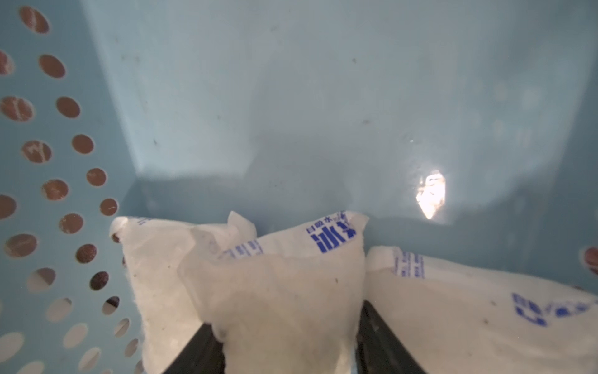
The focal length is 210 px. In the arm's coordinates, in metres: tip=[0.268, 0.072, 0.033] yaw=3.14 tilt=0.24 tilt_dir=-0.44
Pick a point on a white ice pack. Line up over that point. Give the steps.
White ice pack: at (470, 304)
Going straight down, the gripper lands at: (304, 266)
Gap right in the image ≈ 0.071 m
Gap up in the image ≈ 0.011 m (as if seen from straight overhead; perspective puts the point's pixel below the landing spot)
Image right, in the arm's axes = (cos(yaw), sin(yaw)) = (cos(3.14), sin(3.14)) = (-1.000, 0.002)
Image up, in the arm's axes = (-sin(yaw), cos(yaw)) = (-0.002, -1.000)
Move = gap right * image right + gap up * image up = 0.071 * (-1.000, 0.002) + 0.011 * (-0.002, -1.000) = (-0.071, -0.011) m
Target = tip + move = (0.268, 0.072) + (-0.071, -0.011) = (0.197, 0.061) m
Distance to move = sqrt((-0.071)^2 + (-0.011)^2) = 0.072 m
Lined up before moving (within 0.02 m)? 0.072 >= 0.02, so no
